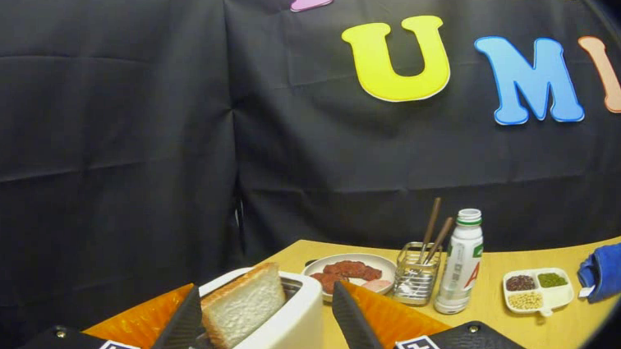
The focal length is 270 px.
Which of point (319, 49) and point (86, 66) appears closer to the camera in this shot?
point (86, 66)

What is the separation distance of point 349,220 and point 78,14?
1122mm

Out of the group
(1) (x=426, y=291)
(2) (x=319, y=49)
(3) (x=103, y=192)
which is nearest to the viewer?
(1) (x=426, y=291)

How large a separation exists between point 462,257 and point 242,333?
321mm

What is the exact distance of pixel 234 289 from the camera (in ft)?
0.63

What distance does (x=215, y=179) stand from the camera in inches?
34.31

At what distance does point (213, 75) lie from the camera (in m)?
0.86

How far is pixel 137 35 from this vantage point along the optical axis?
61.0 centimetres

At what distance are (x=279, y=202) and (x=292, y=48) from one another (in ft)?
1.95

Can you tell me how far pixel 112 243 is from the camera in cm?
56.3

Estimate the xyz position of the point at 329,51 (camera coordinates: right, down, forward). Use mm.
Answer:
(73, -435, 753)

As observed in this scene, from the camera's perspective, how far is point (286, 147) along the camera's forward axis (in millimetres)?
845

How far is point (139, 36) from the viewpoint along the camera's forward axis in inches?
24.27

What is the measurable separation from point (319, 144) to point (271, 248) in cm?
44.7

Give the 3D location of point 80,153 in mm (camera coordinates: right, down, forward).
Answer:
(-583, -68, 501)

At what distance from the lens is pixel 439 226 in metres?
0.66

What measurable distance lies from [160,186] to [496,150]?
946 mm

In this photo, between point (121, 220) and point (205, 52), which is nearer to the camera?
point (121, 220)

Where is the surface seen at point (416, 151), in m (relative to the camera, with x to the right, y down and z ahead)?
(0.284, -0.070, 0.680)

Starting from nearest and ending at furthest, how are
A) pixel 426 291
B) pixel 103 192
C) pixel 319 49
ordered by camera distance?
1. pixel 426 291
2. pixel 103 192
3. pixel 319 49

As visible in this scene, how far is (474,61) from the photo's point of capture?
1.891 feet

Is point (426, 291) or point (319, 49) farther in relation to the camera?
point (319, 49)

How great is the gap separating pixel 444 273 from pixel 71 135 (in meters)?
0.88
